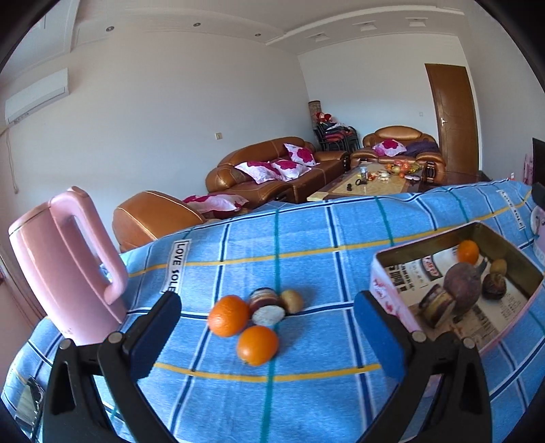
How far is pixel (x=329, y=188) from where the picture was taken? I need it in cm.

158.3 cm

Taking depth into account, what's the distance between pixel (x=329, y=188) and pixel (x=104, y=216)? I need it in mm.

2101 mm

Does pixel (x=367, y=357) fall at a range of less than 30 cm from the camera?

Yes

